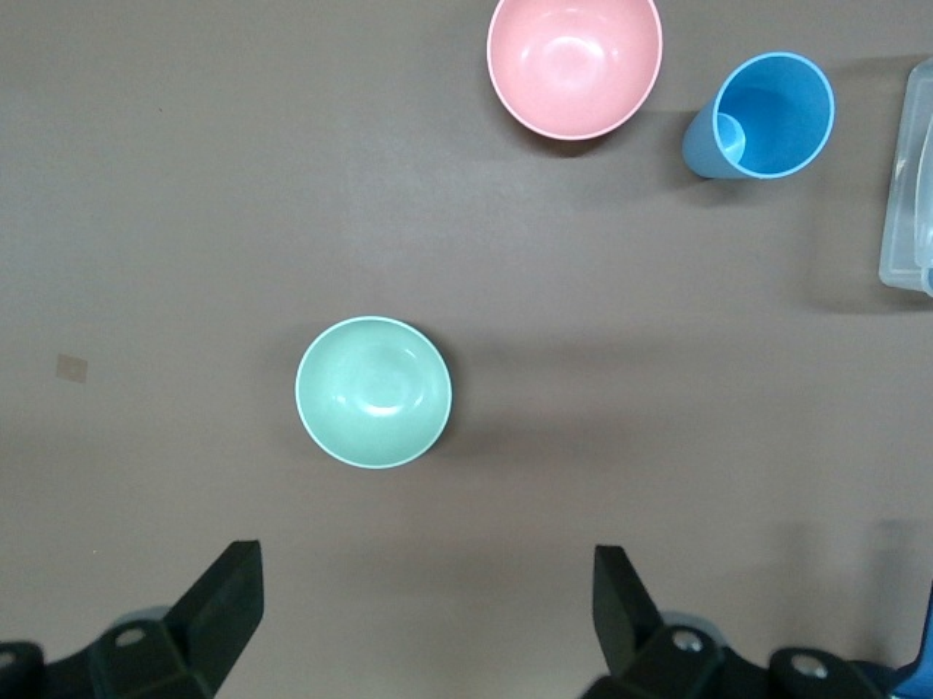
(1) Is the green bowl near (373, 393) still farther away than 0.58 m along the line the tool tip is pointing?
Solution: no
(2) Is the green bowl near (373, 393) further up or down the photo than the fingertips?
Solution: up
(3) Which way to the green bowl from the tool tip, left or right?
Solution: left
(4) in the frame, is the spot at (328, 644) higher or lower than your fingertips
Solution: lower
